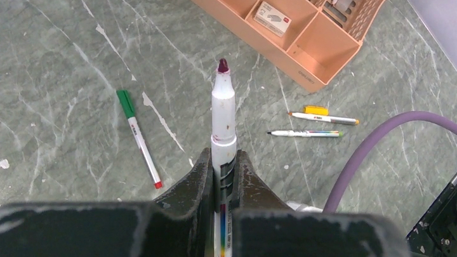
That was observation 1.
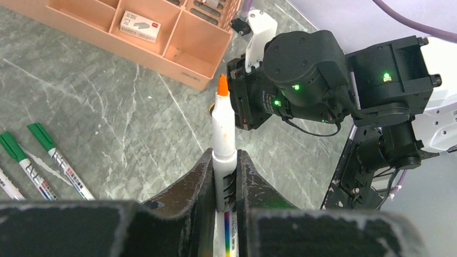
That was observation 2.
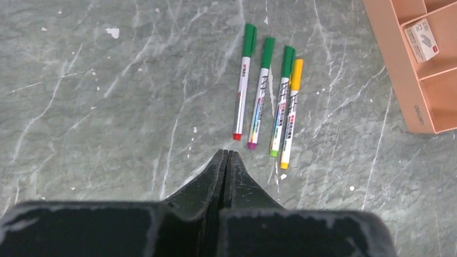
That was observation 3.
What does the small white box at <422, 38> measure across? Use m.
approx. 0.035m
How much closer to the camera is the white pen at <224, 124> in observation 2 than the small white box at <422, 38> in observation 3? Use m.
0.282m
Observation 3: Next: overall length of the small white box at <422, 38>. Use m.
approx. 0.055m
